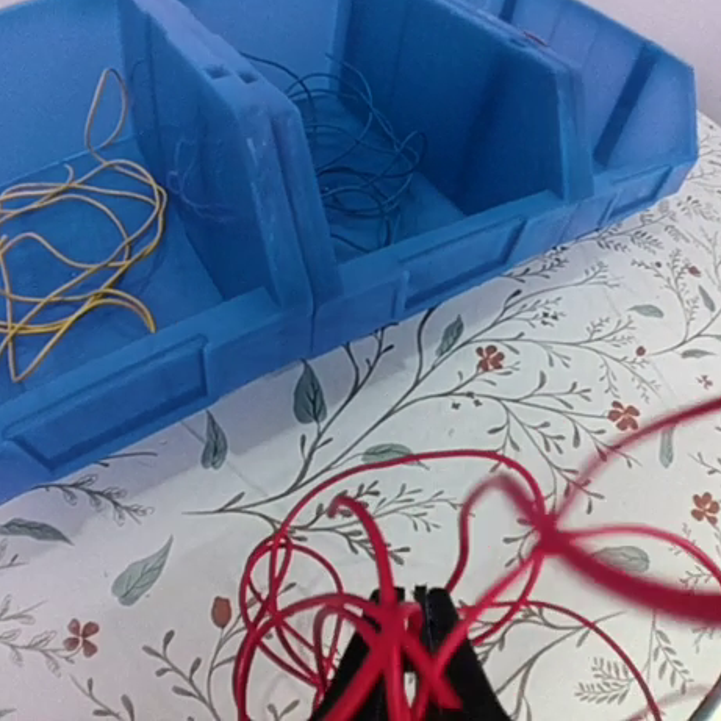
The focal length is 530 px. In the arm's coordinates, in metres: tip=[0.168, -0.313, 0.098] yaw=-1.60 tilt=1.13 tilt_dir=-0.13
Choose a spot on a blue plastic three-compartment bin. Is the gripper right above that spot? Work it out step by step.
Blue plastic three-compartment bin: at (554, 118)
Where the gripper would land: (354, 647)
Offset right in the picture ≈ 0.069 m
Offset up in the picture ≈ 0.208 m
Picture right, in the arm's axes = (cos(yaw), sin(yaw)) = (cos(-1.60), sin(-1.60)) = (-0.029, -1.000)
Picture up, in the arm's axes = (-sin(yaw), cos(yaw)) = (1.000, -0.029)
Move = offset right · picture right + offset up · picture up = 0.069 · (-0.029, -1.000) + 0.208 · (1.000, -0.029) = (0.206, -0.075) m
Target = tip + move = (0.168, -0.313) + (0.206, -0.075) = (0.374, -0.388) m
Distance to move = √(0.206² + (-0.075)²) = 0.219 m
Lined up (within 0.02 m)? 0.219 ≥ 0.02, so no
